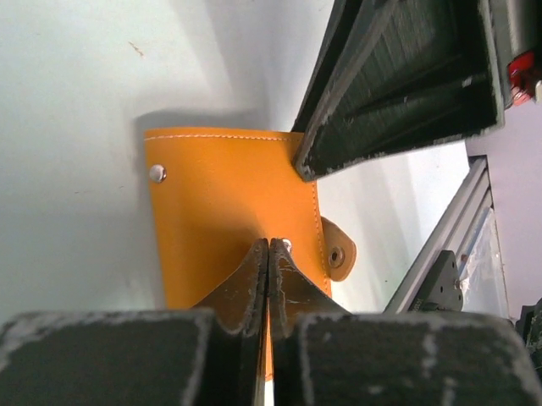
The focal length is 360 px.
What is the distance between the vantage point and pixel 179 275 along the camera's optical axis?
0.13 m

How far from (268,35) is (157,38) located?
0.220 feet

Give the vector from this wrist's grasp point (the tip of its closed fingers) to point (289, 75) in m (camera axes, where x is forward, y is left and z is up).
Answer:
(0.050, -0.011, 0.088)

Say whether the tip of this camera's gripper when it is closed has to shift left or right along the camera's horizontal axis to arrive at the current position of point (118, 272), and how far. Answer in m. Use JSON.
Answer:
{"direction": "left", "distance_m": 0.052}

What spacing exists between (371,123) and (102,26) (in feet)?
0.34

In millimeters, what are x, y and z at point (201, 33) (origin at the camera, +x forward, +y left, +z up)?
(157, 30, 73)

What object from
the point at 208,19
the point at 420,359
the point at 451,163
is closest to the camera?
the point at 420,359

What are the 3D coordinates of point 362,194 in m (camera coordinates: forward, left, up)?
(0.255, -0.064, 0.006)

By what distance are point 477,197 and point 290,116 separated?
1.214 feet

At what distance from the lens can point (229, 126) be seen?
166 millimetres

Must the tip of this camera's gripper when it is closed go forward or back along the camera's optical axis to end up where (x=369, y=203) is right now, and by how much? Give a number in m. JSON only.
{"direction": "forward", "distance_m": 0.112}

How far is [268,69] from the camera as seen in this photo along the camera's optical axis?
18.7 centimetres

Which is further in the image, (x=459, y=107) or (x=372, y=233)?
(x=372, y=233)

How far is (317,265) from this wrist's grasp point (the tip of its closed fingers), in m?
0.03

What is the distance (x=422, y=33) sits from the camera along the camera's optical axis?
11.9 cm

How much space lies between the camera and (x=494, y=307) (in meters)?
0.51

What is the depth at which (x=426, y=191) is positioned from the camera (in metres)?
0.34

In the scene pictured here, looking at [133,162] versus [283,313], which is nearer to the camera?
[283,313]

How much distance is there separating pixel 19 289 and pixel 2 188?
30 millimetres

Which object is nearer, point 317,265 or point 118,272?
point 118,272

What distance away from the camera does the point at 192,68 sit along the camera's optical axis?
0.501ft

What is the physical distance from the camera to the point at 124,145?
13.0cm

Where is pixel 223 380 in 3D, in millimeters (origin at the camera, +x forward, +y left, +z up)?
(46, 6, -23)

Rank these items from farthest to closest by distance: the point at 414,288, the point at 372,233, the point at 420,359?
the point at 414,288 → the point at 372,233 → the point at 420,359

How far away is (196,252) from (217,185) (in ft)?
0.08

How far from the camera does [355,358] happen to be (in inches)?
1.22

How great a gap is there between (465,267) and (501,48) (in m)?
0.34
